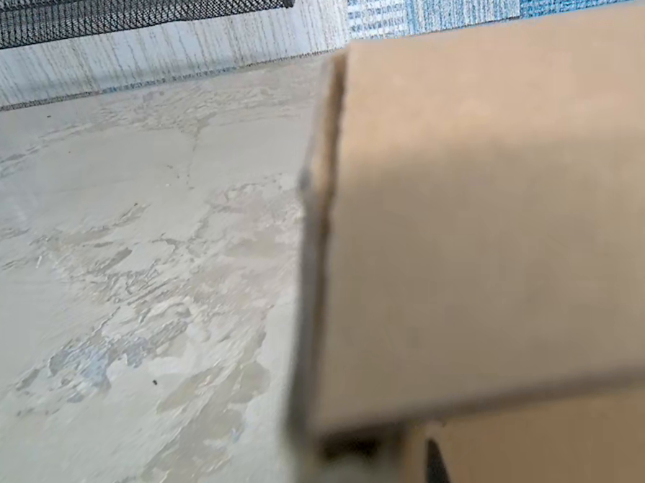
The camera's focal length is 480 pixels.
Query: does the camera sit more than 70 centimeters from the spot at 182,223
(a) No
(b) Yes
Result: a
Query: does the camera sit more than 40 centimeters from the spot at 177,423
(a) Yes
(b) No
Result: b
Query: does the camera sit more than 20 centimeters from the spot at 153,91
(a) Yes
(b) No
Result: a
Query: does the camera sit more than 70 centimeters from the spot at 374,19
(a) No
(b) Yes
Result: a
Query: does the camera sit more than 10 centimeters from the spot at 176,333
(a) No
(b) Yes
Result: b
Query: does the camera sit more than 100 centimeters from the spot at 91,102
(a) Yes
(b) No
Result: b
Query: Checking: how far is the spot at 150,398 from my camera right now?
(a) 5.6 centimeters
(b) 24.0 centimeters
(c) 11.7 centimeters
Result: b
